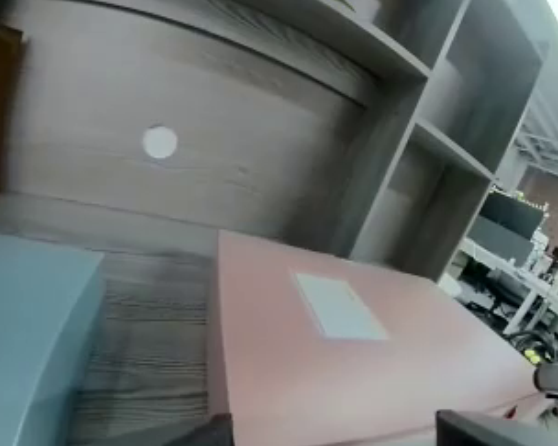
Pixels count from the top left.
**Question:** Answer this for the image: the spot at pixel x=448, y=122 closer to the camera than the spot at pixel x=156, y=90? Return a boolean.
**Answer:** False

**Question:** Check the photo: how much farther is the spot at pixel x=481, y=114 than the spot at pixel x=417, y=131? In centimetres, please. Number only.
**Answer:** 8.9

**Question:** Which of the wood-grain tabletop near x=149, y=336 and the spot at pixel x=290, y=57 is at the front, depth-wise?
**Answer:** wood-grain tabletop near x=149, y=336

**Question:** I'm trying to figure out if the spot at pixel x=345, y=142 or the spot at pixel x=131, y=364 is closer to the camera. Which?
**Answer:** spot at pixel x=131, y=364

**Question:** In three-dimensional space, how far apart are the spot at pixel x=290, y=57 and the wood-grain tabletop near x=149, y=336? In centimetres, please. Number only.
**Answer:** 40.4

